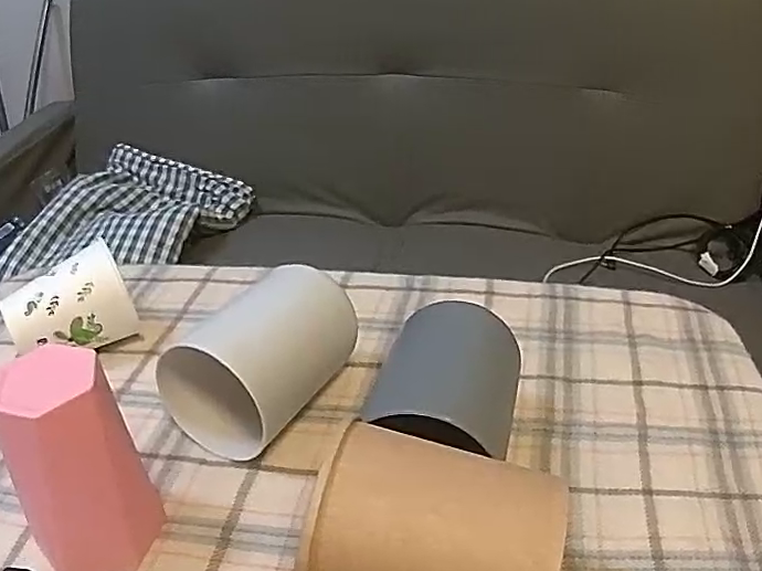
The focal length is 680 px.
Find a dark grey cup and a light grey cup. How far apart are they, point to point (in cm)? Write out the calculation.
Dark grey cup: at (448, 374), depth ≈ 29.6 cm
Light grey cup: at (261, 358), depth ≈ 32.4 cm
Difference across the image ≈ 8.6 cm
Depth difference = 32.4 - 29.6 = 2.8 cm
Straight-line distance = √(difference across the image² + depth difference²) = √(8.6² + 2.8²) = 9.0 cm
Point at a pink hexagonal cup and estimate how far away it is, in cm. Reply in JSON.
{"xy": [73, 463], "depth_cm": 25.7}
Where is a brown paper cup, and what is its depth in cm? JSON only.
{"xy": [432, 542], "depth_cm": 21.9}
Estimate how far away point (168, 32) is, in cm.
97.4
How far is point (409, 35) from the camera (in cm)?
89.4
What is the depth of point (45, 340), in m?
0.397
